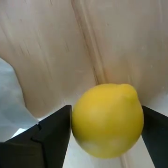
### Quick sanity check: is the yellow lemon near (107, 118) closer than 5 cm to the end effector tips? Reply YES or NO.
YES

